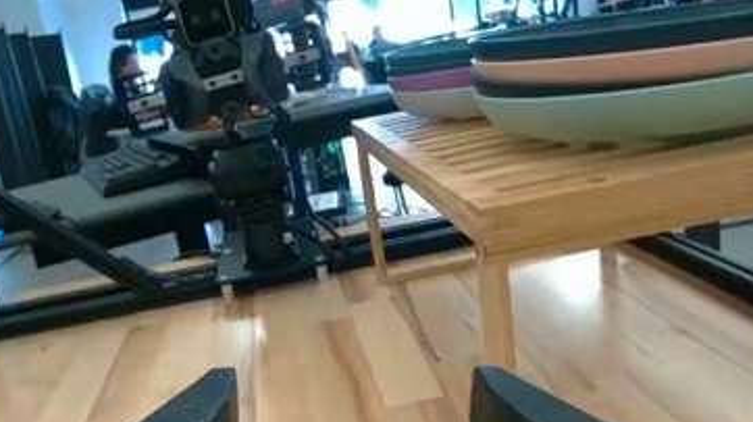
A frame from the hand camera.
[request] what correction lines the end effector up with the pink plate located at (741, 55)? horizontal and vertical
(Unit: inches)
[reply] 6.9 right; 1.8 up
[request] How far is the pink plate located at (741, 55) beyond where the jaws currently end, along the gripper axis, in inches?
[reply] 8.0
